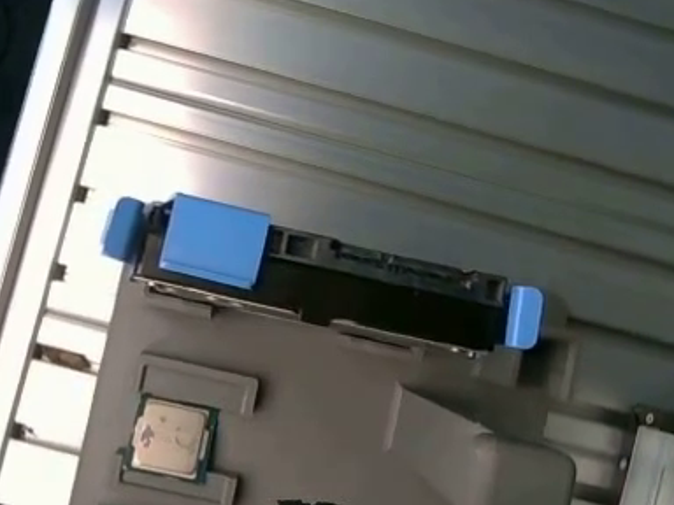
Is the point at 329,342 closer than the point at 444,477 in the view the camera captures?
No

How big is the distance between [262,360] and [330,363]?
0.109 feet

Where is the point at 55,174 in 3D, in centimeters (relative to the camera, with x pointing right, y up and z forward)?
(-13.9, 3.9, 33.0)

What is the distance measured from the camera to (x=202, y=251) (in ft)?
0.590

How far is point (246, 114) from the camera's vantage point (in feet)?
1.134

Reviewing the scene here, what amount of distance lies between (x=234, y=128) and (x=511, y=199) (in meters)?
0.144

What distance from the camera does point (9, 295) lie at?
327 mm

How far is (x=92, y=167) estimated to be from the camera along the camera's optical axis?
332 mm

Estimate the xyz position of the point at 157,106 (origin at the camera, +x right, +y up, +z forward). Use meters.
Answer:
(-0.090, 0.073, 0.339)

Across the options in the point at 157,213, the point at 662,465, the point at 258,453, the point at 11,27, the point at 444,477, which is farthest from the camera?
the point at 11,27

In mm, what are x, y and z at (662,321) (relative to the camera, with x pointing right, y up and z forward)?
(165, -35, 369)

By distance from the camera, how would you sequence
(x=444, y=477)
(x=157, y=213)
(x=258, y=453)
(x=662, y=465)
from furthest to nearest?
(x=662, y=465) > (x=258, y=453) > (x=444, y=477) > (x=157, y=213)

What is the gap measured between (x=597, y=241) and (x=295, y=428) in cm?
18.0

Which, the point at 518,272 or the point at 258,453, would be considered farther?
the point at 518,272

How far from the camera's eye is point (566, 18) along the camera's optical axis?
1.219 ft

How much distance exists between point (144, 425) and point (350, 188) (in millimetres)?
152

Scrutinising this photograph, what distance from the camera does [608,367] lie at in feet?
1.191

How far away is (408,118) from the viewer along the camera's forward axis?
0.357 meters

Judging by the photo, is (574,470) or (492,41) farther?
(492,41)

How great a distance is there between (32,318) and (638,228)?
307mm

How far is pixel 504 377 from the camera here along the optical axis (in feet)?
1.027

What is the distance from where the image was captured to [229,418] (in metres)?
0.327

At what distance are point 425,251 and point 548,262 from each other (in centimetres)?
6.3
